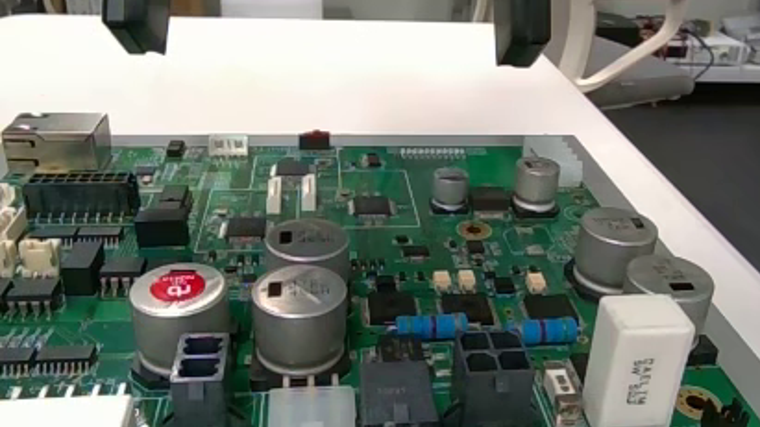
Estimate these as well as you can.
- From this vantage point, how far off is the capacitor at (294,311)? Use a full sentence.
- The depth of the capacitor at (294,311) is 133 mm.
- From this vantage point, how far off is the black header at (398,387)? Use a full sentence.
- The depth of the black header at (398,387) is 122 mm.
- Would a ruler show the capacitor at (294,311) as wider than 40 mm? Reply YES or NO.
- NO
